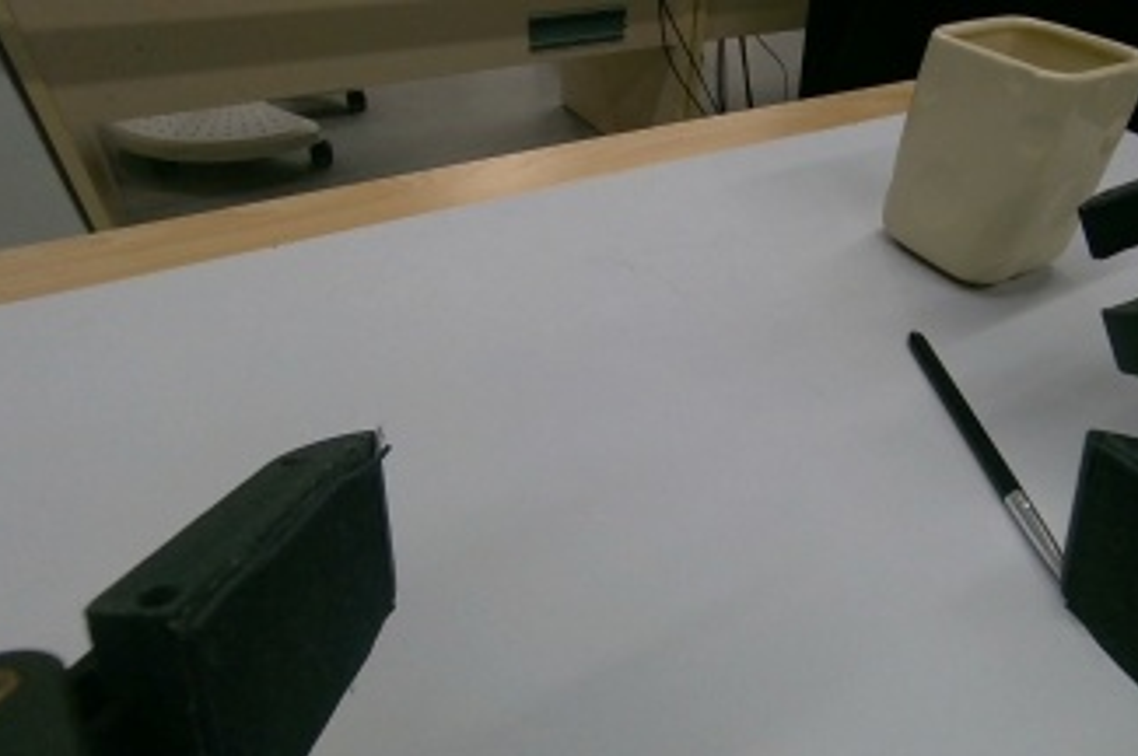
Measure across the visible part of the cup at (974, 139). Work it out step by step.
Real size ≈ 9.4 cm
Endpoints: (907, 117), (1096, 180)
Size in pixels = √((1096 − 907)² + (180 − 117)²) = 199 px
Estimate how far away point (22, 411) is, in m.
0.285
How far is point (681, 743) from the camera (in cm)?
20.7
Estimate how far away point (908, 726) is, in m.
0.214
